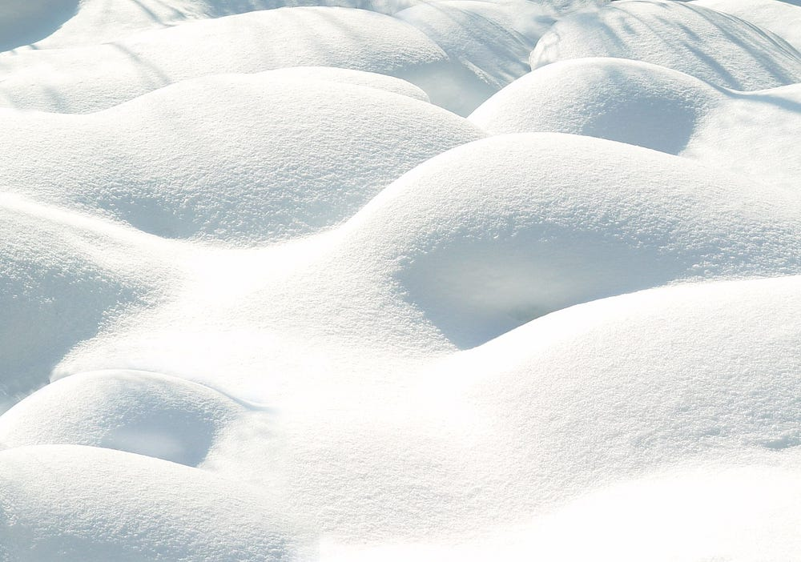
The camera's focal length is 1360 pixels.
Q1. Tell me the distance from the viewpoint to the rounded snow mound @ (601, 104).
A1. approx. 190 in

